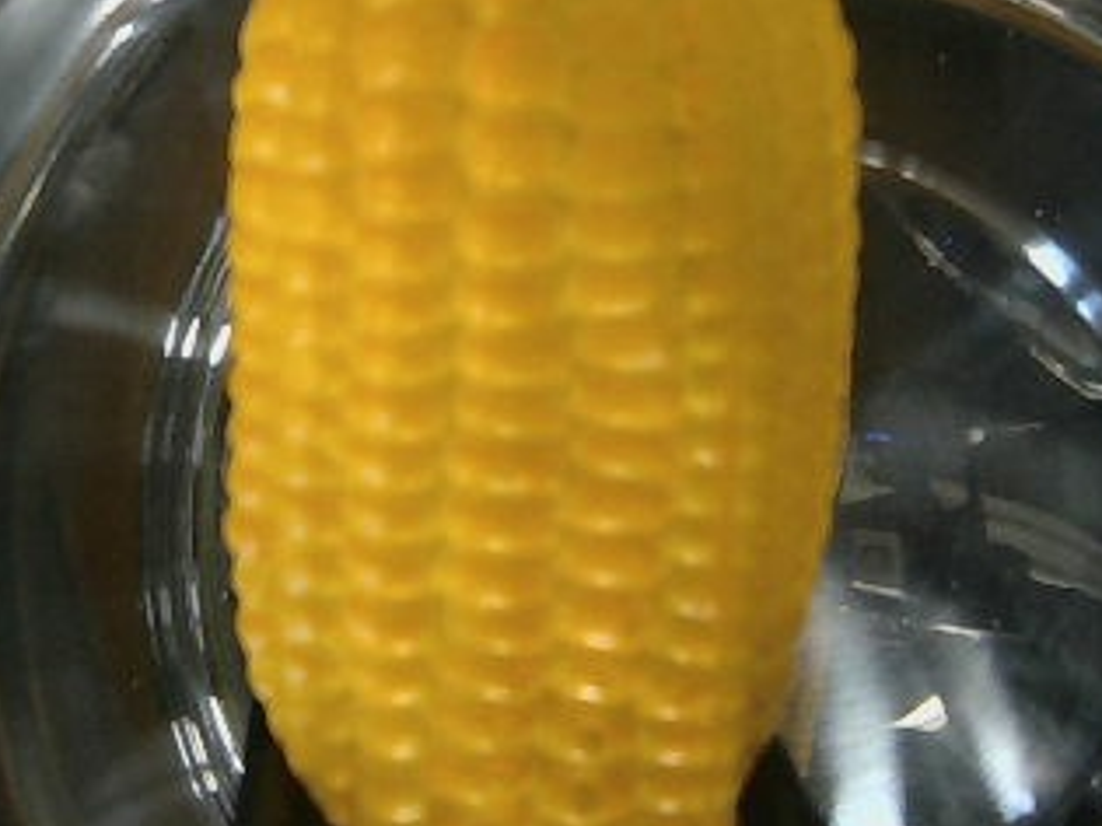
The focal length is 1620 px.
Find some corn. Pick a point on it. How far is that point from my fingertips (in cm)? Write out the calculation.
Where the fingertips would meet: at (498, 776), depth ≈ 16.0 cm
Corn: at (547, 127), depth ≈ 11.6 cm
Forward = object depth − fingertip depth = 11.6 − 16.0 = -4.4 cm
Right of the fingertips ≈ 0.0 cm
Down from the fingertips ≈ -6.3 cm
Total distance = √(forward² + right² + down²) = √((-4.4)² + 0.0² + (-6.3)²) = 7.7 cm
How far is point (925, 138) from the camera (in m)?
0.27
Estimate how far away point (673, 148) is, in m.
0.12
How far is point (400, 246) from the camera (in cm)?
11.8
